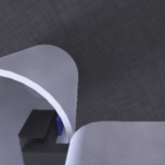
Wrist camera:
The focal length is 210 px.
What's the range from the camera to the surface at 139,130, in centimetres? 8.0 centimetres or so.
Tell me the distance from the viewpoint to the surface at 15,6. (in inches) 6.4 inches or so.
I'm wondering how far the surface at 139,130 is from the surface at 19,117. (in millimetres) About 111 millimetres apart.
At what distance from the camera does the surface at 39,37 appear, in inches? I'd say 6.7 inches.
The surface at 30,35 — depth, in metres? Roughly 0.170 metres.
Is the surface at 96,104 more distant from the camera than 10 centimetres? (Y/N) Y
